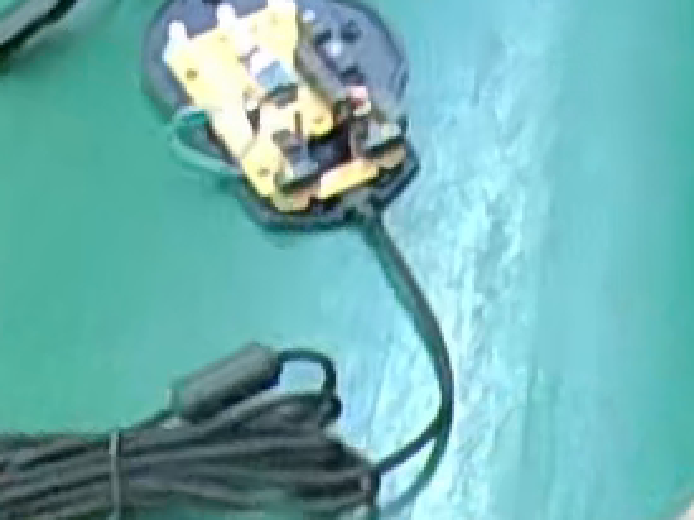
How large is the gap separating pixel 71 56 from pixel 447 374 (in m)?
0.178

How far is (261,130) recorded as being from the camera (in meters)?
0.456

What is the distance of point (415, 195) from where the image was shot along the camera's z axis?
447 millimetres

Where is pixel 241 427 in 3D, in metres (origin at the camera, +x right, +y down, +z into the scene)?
(-0.026, 0.041, 0.383)

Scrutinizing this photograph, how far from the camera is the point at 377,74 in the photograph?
0.470 m

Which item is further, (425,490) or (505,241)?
(505,241)

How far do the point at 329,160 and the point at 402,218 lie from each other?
3.5 cm

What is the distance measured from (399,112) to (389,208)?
0.034 m

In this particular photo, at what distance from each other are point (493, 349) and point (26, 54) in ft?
0.628

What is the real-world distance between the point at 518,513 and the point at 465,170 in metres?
0.116

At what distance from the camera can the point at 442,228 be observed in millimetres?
440

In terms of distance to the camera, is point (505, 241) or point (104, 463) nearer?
point (104, 463)

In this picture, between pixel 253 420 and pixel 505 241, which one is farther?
pixel 505 241

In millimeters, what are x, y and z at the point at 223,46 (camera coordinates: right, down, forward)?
(-38, -66, 484)

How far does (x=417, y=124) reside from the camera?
462mm

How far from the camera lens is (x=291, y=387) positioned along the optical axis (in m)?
0.391

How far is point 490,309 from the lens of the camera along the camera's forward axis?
420mm

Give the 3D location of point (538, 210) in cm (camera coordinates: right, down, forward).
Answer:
(5.5, -1.4, 44.5)

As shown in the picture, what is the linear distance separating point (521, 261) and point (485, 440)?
0.210ft

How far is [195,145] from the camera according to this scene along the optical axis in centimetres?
46.5

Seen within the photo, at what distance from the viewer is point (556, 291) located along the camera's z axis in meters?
0.428
